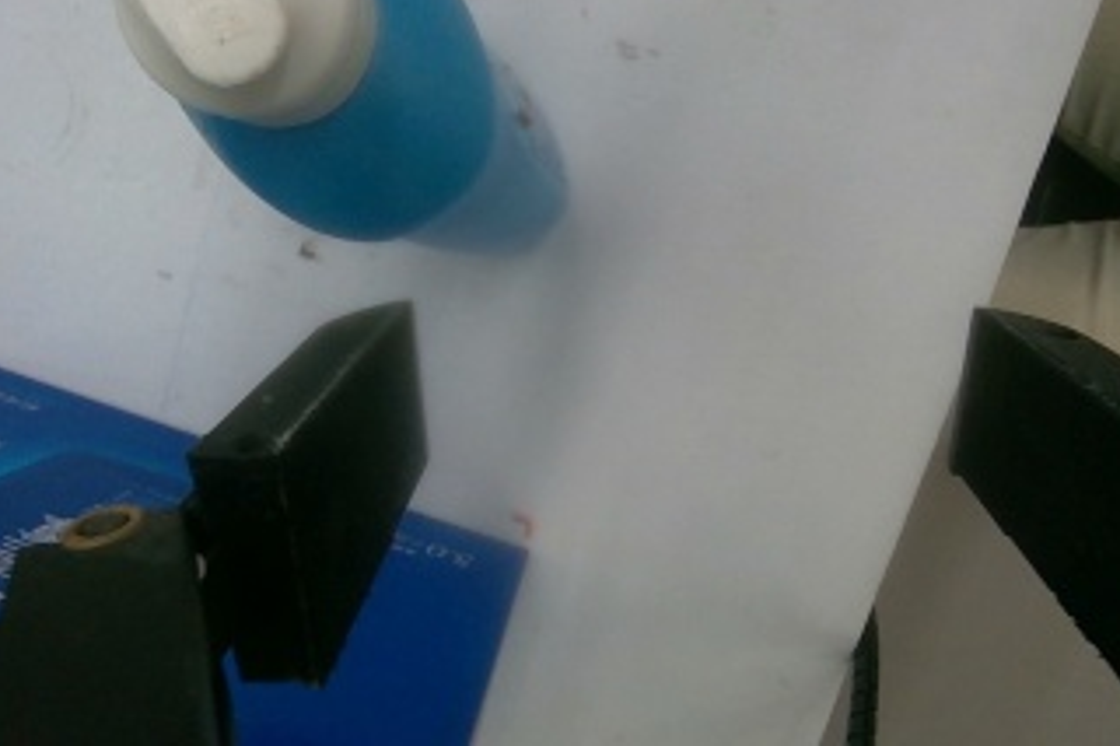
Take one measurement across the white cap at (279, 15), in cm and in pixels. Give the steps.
Physical size: about 3.2 cm
Edge pixels: (120, 15), (372, 15)
Size in the image = 372 - 120 = 252 px
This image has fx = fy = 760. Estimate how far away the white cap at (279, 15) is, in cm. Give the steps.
Depth = focal length * physical size / size in the image = 760 * 3.2 / 252 = 9.7 cm
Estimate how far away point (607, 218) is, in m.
0.29
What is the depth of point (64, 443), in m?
0.26
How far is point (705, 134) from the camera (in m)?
0.29
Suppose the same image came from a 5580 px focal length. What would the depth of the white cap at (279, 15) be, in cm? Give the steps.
Depth = focal length * physical size / size in the image = 5580 * 3.2 / 252 = 70.9 cm
